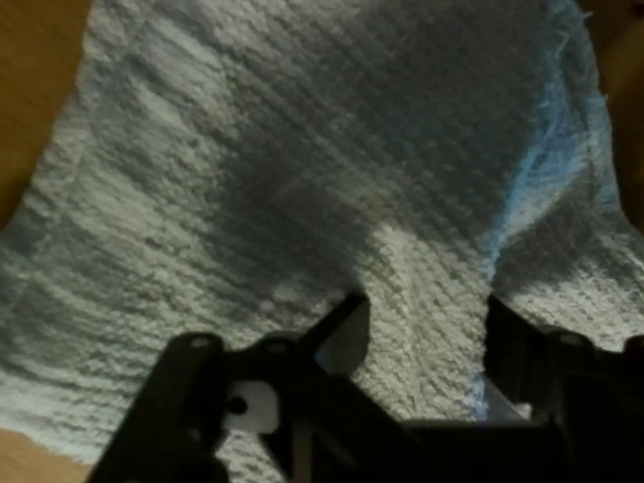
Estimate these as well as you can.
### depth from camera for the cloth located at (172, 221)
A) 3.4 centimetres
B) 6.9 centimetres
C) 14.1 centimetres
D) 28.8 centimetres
C

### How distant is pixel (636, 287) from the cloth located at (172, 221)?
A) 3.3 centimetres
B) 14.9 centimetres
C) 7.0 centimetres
B

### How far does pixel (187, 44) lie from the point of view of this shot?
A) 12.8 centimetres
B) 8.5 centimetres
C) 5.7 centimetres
A

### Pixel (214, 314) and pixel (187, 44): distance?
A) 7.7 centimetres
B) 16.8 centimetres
A

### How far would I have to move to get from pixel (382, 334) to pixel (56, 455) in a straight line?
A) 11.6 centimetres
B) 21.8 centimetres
A

